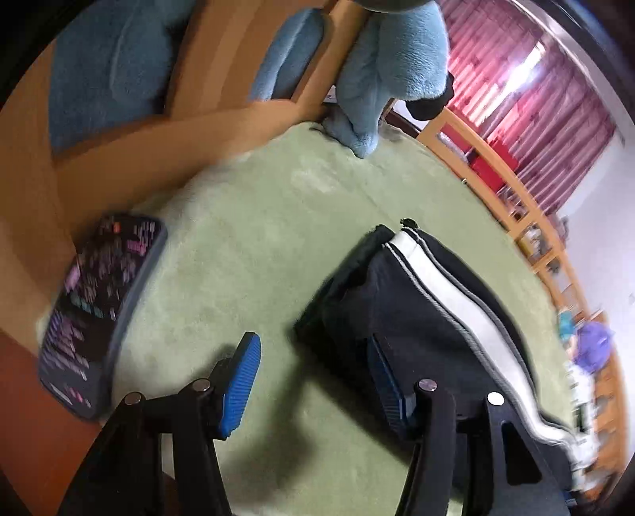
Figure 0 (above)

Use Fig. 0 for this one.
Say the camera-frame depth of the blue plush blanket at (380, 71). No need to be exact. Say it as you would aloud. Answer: Thirty centimetres
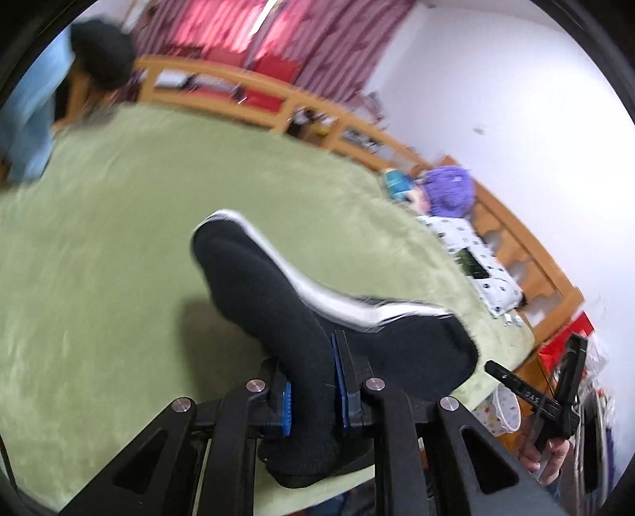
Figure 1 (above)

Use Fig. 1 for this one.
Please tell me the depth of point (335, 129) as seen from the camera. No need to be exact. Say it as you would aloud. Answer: One hundred six centimetres
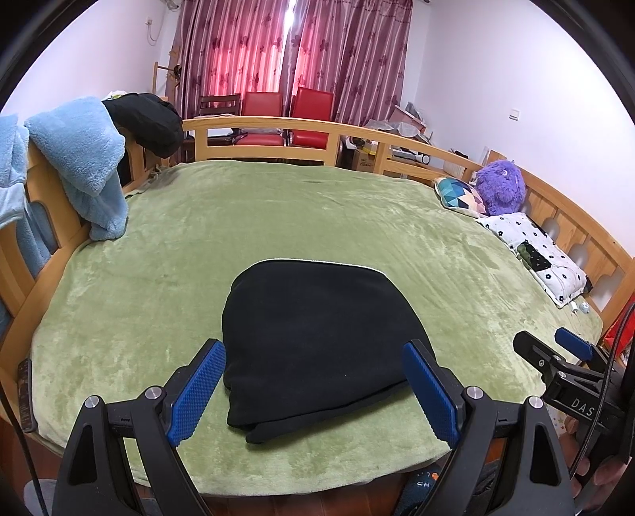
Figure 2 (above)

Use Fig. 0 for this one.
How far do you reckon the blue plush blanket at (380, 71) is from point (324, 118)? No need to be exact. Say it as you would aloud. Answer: Sixteen centimetres
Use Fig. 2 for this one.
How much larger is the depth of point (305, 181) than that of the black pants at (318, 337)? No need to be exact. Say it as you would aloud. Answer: Sixty-five centimetres
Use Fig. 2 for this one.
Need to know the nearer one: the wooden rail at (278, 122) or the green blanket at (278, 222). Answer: The green blanket
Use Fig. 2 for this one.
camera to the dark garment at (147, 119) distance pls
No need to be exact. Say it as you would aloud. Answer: Fifty-five centimetres
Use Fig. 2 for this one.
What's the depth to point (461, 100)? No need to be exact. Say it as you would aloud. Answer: One hundred forty centimetres
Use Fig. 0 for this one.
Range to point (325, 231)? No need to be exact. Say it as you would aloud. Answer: Twenty-five centimetres
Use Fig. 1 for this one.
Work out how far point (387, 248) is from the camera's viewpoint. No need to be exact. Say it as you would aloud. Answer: Seventy-three centimetres
